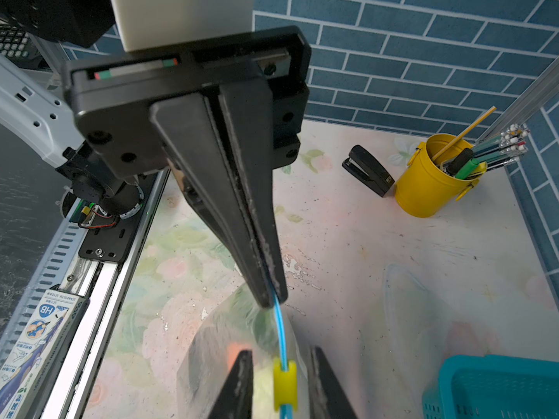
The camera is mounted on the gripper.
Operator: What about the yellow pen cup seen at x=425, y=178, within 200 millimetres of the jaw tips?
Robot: No
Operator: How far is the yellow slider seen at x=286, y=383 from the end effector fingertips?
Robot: 10 millimetres
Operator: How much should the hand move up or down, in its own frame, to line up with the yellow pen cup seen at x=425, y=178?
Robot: Down: 63 millimetres
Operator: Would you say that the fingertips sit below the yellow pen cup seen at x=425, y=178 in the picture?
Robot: Yes
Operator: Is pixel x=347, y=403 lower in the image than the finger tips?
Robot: Yes
